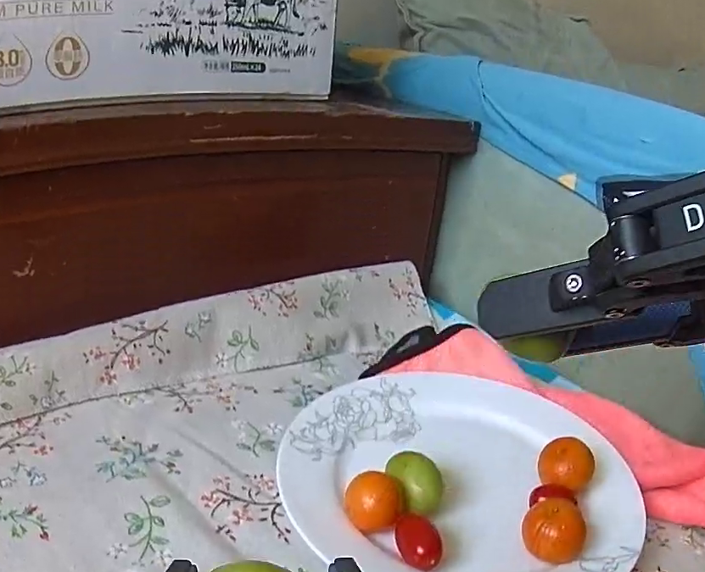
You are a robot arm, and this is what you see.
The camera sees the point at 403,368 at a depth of 41.8 cm.
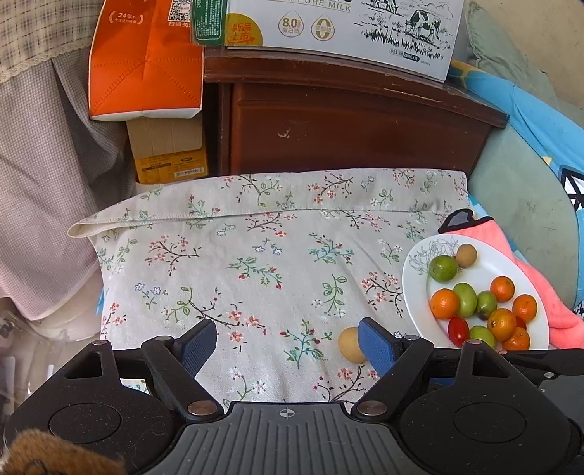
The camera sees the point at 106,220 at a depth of 27.8 cm.
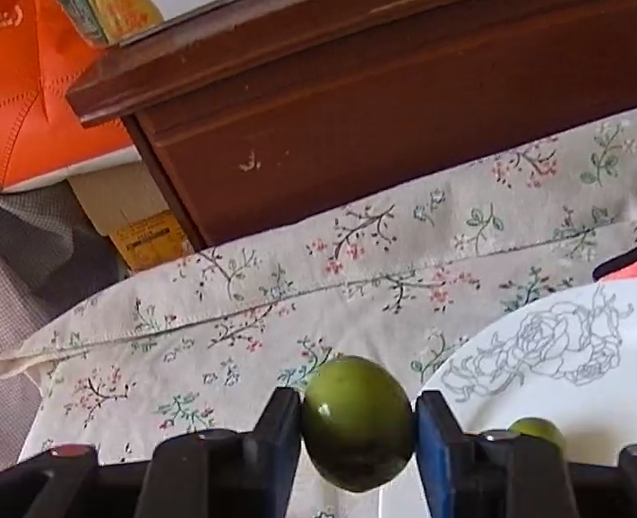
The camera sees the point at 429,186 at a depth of 41.4 cm.
